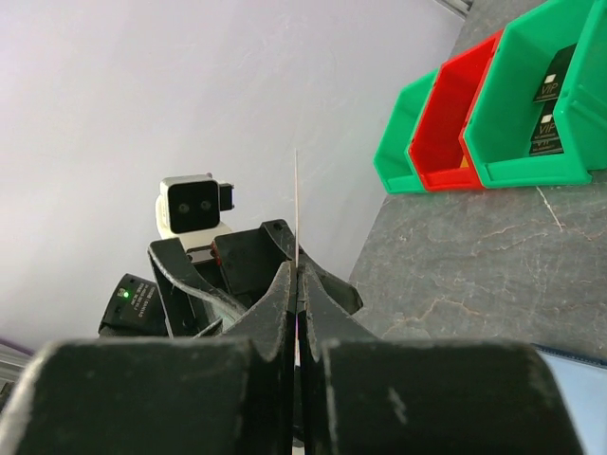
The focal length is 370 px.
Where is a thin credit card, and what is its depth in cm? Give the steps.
Pixel: (548, 90)
Edges: (544, 101), (569, 46)
Size in the image = √((569 − 544)² + (101 − 46)²) = 60 px
True size ≈ 6.2 cm
Distance from the camera = focal length × true size / size in the image = 370 × 6.2 / 60 = 38.2 cm
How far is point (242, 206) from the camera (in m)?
0.740
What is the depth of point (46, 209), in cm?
65.9
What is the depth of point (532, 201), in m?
0.391
